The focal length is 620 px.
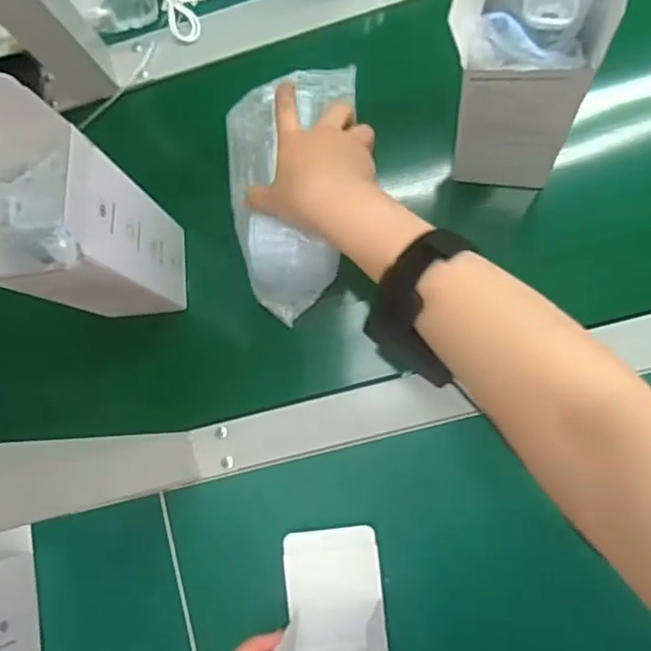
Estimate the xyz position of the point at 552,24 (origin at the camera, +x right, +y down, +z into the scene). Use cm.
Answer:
(12.6, -16.5, 35.3)

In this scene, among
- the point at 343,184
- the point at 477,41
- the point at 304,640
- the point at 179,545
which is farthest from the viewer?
the point at 179,545

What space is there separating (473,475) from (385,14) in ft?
1.435

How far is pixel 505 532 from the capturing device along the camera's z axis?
19.20 inches

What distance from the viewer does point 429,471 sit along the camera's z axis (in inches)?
20.30

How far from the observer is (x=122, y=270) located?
0.425 meters

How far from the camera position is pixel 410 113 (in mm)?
677

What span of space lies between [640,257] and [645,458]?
1294 millimetres

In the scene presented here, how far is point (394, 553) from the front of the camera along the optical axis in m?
0.515

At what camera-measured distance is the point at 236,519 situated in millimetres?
516

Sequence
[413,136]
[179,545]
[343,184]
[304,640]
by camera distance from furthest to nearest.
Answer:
[413,136] > [179,545] > [304,640] > [343,184]

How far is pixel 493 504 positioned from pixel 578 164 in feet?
3.721

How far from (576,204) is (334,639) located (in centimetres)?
126.3

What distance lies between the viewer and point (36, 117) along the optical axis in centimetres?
33.6

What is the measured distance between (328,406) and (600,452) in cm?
28.3

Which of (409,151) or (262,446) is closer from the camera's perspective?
(262,446)

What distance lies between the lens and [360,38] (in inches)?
24.64

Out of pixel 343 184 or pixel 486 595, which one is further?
pixel 486 595

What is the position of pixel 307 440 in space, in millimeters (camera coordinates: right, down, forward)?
(-15, 97, 517)

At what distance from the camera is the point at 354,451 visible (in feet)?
1.736

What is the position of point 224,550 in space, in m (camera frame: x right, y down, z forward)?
(-0.084, 0.189, 0.509)

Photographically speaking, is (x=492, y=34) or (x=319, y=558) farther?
(x=319, y=558)

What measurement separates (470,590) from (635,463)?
286 millimetres
